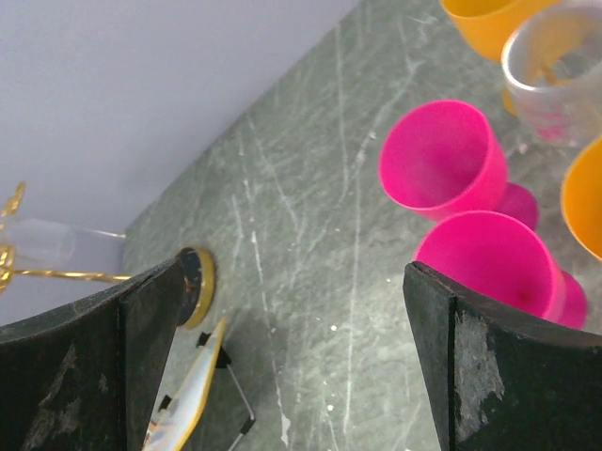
Input: How much farther from the camera is the spot at (x=215, y=199) than the spot at (x=409, y=199)? (in cm)
Output: Depth difference is 44.7cm.
Input: Estimate the camera's range to the spot at (x=270, y=94). (in cm)
Output: Roughly 70.8cm.
Input: What's the distance to the spot at (x=92, y=320) from the camera position? (in cm)
Output: Looks like 8.3cm.
Input: please estimate depth for the spot at (x=287, y=436)
(in cm)
Output: Estimated at 47.6cm.
Input: If I'm looking through this camera, how far away is the spot at (x=534, y=286)? (in cm)
Output: I'd estimate 29.0cm.
Input: Tell me the distance from the viewpoint to the spot at (x=476, y=393). (in cm)
Output: Looks like 9.0cm.
Input: Report the point-to-point distance between the spot at (x=287, y=436) and the spot at (x=92, y=320). (in cm)
Output: It comes to 47.0cm.
